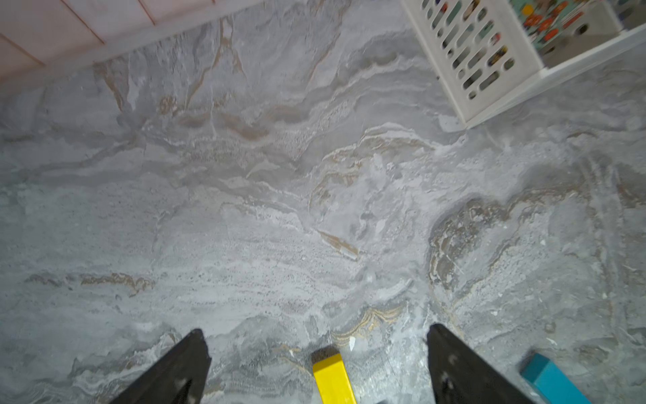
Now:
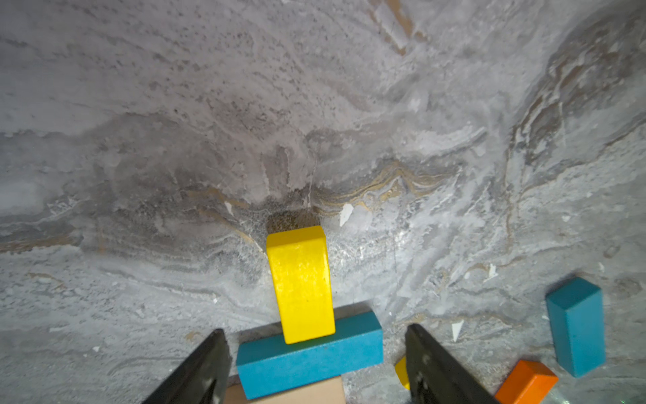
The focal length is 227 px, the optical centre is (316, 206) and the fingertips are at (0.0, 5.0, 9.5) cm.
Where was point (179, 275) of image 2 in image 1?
[269, 400]
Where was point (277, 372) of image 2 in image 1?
out of view
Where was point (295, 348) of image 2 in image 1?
out of view
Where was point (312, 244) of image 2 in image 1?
[336, 365]
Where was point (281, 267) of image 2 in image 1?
[323, 384]
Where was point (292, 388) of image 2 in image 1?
out of view
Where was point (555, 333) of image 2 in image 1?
out of view
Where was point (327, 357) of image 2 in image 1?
out of view
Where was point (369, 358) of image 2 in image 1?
out of view
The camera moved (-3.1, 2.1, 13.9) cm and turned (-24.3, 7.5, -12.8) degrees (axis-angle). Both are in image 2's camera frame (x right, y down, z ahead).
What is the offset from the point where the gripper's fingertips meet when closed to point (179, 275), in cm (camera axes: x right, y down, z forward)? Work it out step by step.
In image 1: (269, 400)
Lens distortion: small
Corrected for the turn = (269, 400) rotated by (24.3, -7.5, 12.8) degrees = (224, 262)
Parallax in x = 224 - 179 = 45 px
Pixels from centre = 224 - 316 = -92 px
Depth = (focal length * move right - pixels from centre * move ahead) / parallax = (227 * (-3.1) - (-92) * 13.9) / 45 = (-703.7 - (-1278.8)) / 45 = 575.1 / 45 = 12.8 cm
Right of the camera ≈ -7.8 cm
Down from the camera ≈ 3.7 cm
From the fingertips = (right, down, depth) - fingertips = (-7.8, 3.7, 12.8) - (0.0, 5.0, 9.5) = (-7.8, -1.3, 3.3) cm
Between the fingers? no
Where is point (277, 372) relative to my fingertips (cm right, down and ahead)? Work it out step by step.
In image 1: out of view, so can't triangulate
Estimated depth ≈ 13.7 cm
Right of the camera ≈ -2.4 cm
Down from the camera ≈ 9.4 cm
From the fingertips = (right, down, depth) - fingertips = (-2.4, 9.4, 13.7) - (0.0, 5.0, 9.5) = (-2.4, 4.4, 4.2) cm
Between the fingers? no
